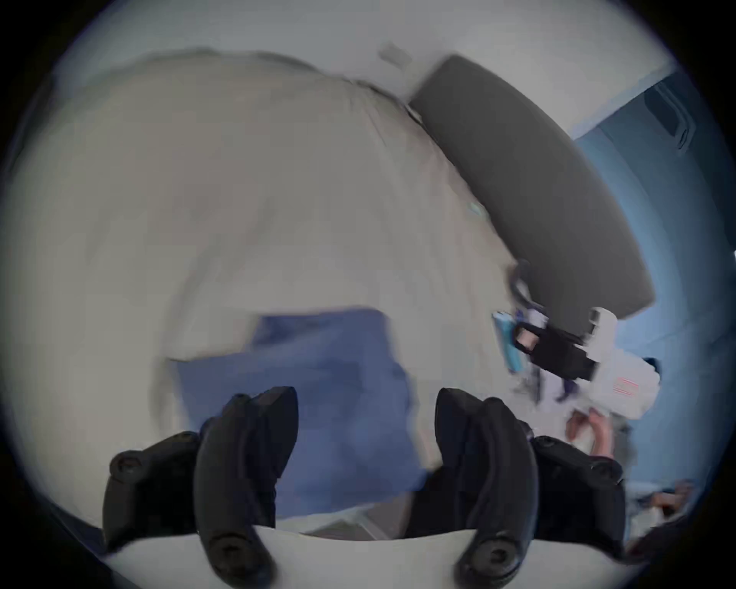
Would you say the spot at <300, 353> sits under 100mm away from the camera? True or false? False
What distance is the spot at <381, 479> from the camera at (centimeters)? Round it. 21
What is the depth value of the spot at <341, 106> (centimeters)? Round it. 57
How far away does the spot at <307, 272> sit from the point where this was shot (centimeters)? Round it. 28
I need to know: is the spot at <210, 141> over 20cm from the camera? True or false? True
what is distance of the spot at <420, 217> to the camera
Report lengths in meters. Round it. 0.49
